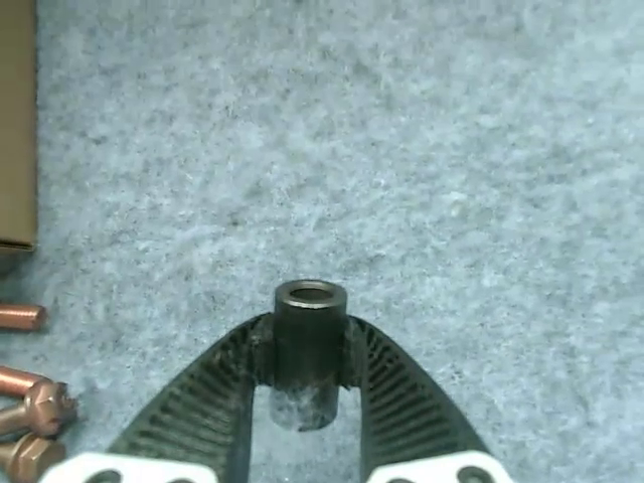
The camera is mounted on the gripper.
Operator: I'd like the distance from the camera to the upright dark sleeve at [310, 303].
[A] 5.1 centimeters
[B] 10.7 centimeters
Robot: B
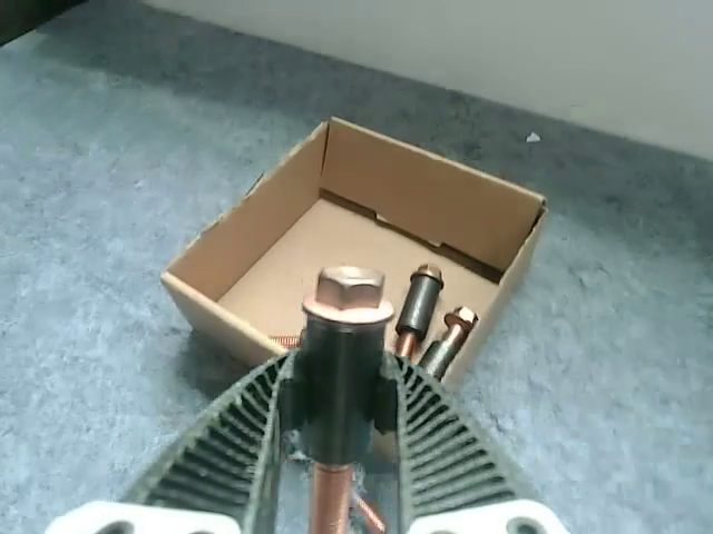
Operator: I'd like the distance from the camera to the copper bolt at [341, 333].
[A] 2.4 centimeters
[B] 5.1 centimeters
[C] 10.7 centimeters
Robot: C
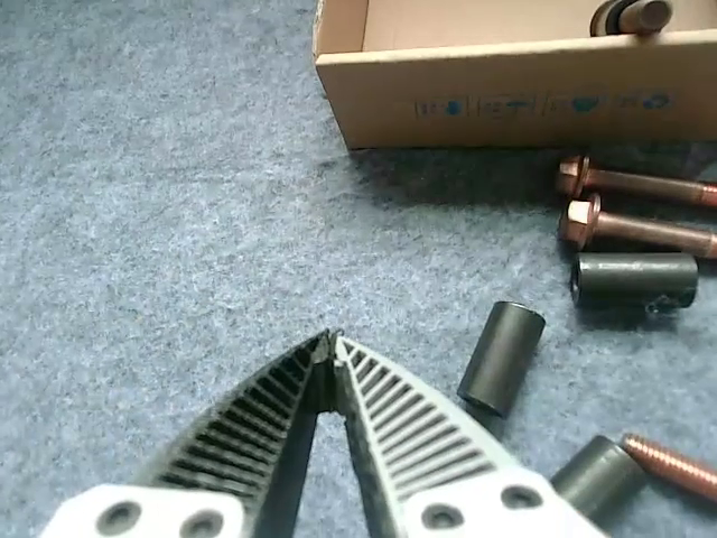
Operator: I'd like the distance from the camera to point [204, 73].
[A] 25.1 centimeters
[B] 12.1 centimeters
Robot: A
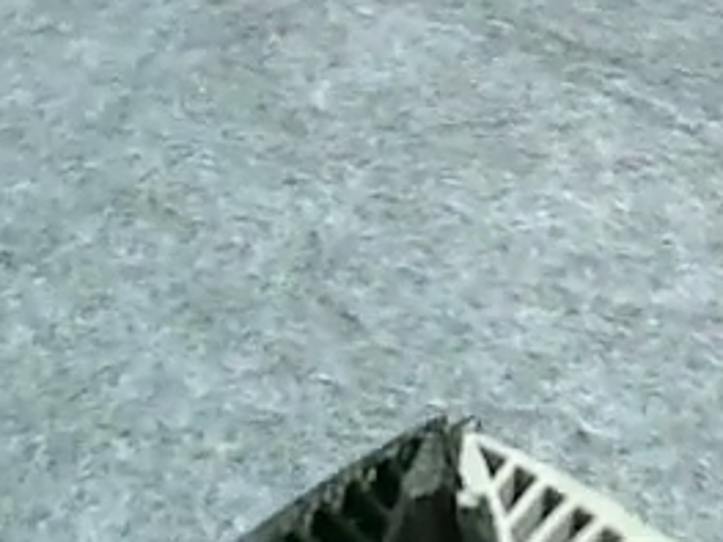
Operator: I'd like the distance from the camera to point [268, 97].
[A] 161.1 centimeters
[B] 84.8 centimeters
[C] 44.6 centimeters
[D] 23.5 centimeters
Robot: D
